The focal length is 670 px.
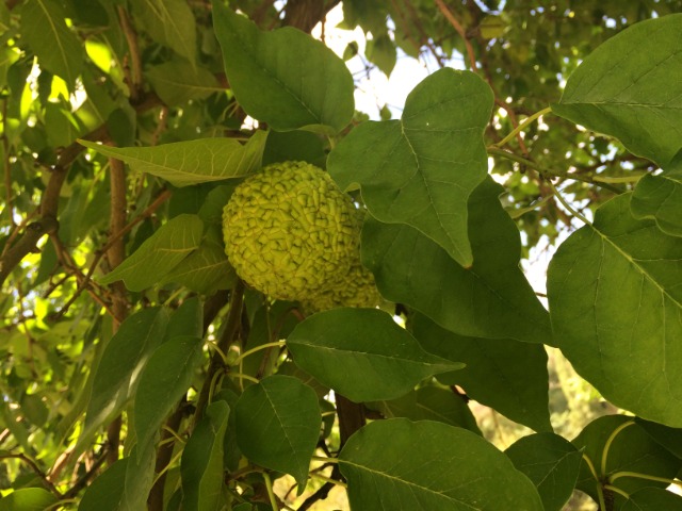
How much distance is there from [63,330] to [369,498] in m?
1.29

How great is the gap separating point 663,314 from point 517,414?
0.17 metres

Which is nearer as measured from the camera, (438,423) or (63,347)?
(438,423)

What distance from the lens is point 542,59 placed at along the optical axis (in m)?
2.18

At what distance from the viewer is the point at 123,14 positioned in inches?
45.1

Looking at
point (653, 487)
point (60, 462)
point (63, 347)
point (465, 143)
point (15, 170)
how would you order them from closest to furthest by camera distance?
1. point (465, 143)
2. point (653, 487)
3. point (60, 462)
4. point (15, 170)
5. point (63, 347)

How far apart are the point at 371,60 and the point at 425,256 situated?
1.26m

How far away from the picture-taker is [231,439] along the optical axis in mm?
621

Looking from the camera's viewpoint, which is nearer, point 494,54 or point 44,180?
point 44,180

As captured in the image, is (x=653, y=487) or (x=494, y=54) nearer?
(x=653, y=487)

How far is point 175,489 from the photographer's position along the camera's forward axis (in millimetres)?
773

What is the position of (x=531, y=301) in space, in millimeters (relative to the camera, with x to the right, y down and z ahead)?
(162, 39, 573)

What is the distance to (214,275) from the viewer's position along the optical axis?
2.39 feet

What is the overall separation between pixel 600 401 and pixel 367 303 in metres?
4.62

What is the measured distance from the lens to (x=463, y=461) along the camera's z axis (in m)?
0.53

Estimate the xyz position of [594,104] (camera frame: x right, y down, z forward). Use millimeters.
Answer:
(216, -129, 575)

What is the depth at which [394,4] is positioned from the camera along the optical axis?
4.35 feet

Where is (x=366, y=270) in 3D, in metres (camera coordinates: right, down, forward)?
(0.03, 0.02, 0.69)

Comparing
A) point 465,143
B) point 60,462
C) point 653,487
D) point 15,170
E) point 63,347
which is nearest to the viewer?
point 465,143

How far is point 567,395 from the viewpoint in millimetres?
5664

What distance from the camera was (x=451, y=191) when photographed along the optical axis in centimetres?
45

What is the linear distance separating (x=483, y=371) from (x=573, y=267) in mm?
137

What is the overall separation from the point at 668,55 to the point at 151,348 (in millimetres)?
567
